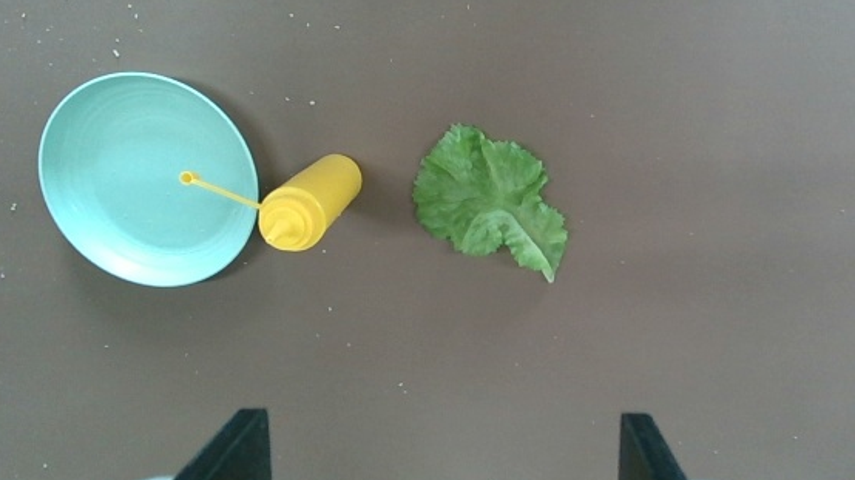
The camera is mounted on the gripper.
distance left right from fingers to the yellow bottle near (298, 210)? 11.9 centimeters to the left.
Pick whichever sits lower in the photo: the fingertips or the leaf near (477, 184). The fingertips.
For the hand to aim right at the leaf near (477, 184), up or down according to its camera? Up.
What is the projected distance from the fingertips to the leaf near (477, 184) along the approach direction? 39.6 centimeters.
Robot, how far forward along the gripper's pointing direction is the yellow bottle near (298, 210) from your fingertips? 25.5 centimeters.
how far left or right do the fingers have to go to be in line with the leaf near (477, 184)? 0.3 centimeters to the right.
